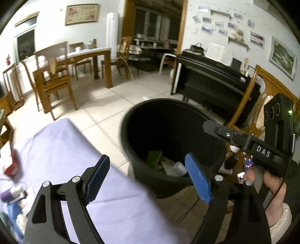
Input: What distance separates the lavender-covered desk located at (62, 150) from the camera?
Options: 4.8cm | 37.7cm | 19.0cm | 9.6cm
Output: 19.0cm
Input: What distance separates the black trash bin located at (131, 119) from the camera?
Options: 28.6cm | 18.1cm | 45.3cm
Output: 28.6cm
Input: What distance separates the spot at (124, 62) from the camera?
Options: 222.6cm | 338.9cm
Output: 222.6cm
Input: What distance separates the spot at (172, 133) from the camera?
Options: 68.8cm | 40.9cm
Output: 40.9cm
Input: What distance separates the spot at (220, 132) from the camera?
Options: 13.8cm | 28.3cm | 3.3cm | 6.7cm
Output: 13.8cm
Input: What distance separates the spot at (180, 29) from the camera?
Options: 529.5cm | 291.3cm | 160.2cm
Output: 160.2cm
